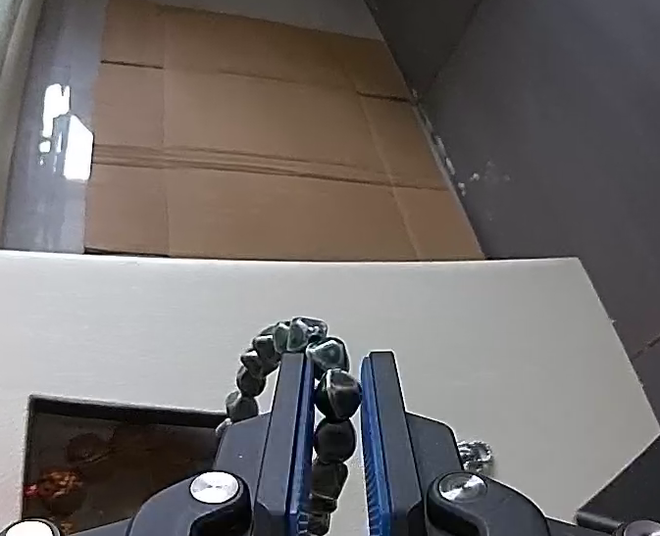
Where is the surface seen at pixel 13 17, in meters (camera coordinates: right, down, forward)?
(-0.319, -0.245, 0.507)

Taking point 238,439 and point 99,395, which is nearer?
point 238,439

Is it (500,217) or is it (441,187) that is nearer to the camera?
(500,217)

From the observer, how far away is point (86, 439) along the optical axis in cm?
20.4

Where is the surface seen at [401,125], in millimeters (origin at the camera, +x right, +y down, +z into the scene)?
(149, -293, 1224)

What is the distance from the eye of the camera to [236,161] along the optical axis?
3.286 feet

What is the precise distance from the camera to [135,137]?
0.953 m

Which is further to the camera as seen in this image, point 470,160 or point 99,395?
point 470,160

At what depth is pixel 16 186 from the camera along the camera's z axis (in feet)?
2.671

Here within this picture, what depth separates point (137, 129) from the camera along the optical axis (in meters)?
0.968

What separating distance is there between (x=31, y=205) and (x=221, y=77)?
47.7 cm

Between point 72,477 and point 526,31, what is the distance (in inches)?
39.78

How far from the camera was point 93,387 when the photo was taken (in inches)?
10.30

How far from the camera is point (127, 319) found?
11.34 inches

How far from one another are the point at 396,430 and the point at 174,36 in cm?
121.0

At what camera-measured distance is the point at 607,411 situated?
35.9 centimetres

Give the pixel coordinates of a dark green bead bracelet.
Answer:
[328,414]

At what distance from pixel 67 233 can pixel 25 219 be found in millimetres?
68
